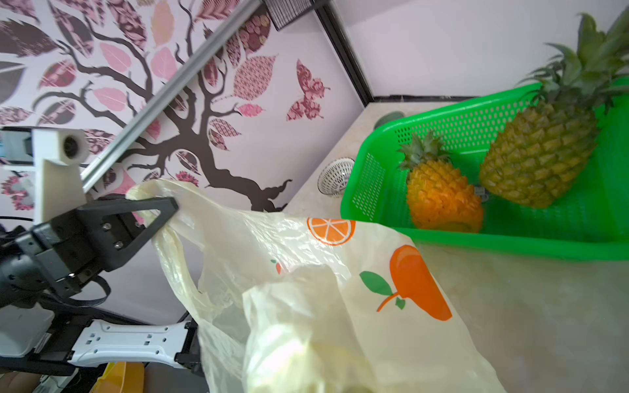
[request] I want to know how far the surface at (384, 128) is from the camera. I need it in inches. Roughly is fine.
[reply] The depth is 20 inches.
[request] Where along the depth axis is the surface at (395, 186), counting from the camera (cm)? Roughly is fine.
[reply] Around 52 centimeters.
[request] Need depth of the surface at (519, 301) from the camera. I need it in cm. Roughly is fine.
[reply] Somewhere near 29 centimeters.
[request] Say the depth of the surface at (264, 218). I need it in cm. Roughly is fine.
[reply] Maybe 24 centimeters.
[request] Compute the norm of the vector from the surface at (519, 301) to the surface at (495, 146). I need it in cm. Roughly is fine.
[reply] approx 20 centimeters
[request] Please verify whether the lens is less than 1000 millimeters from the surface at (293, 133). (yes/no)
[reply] Yes.
